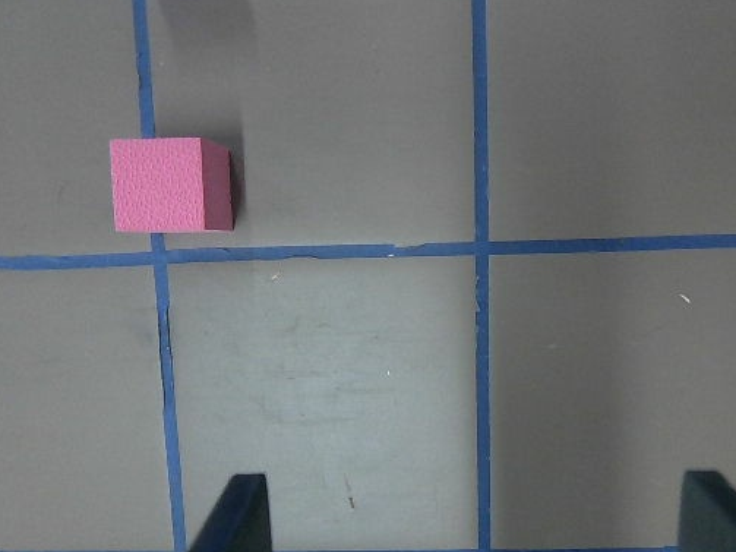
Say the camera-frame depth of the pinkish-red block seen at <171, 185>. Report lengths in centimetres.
It's 44.2 centimetres away.
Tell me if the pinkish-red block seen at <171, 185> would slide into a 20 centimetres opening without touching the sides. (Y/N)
Y
